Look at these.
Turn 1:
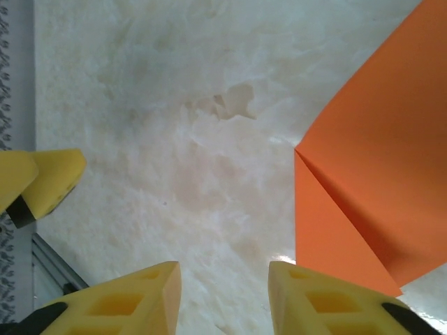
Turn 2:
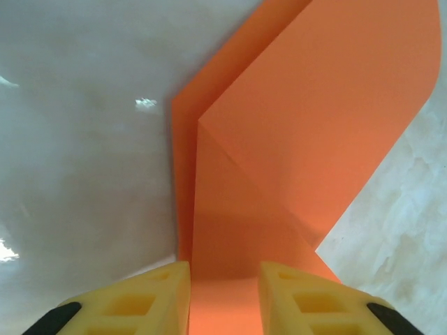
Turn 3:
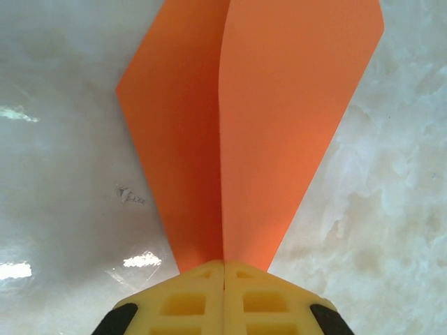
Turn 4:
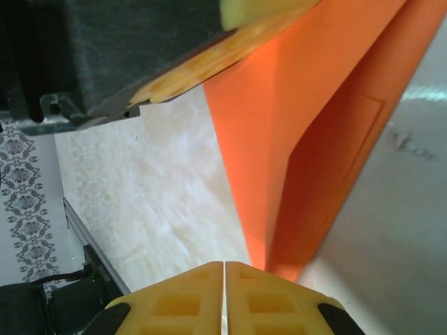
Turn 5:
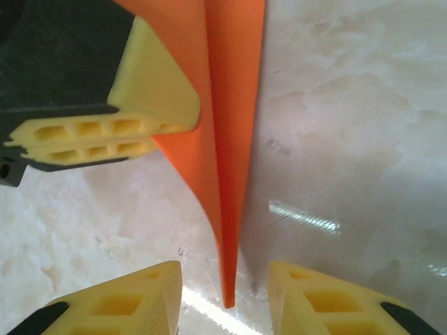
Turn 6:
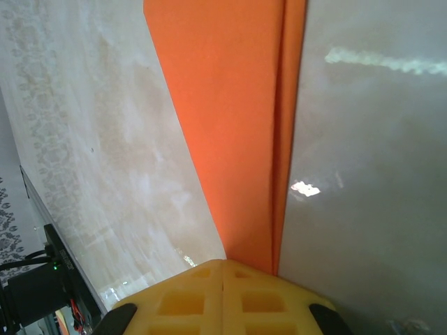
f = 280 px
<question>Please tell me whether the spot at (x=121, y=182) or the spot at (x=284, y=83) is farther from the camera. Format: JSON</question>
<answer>{"estimate": "spot at (x=121, y=182)"}</answer>
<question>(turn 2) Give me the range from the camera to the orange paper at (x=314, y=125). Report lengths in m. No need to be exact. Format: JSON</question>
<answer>{"estimate_m": 0.11}</answer>
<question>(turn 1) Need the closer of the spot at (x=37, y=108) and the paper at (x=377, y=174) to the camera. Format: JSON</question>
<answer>{"estimate": "paper at (x=377, y=174)"}</answer>
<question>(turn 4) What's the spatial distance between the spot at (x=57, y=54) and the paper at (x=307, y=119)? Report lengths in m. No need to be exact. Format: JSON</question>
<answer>{"estimate_m": 0.07}</answer>
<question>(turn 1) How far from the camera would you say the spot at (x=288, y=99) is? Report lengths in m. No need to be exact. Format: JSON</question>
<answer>{"estimate_m": 0.18}</answer>
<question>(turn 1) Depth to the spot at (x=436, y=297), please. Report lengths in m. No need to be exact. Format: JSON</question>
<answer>{"estimate_m": 0.14}</answer>
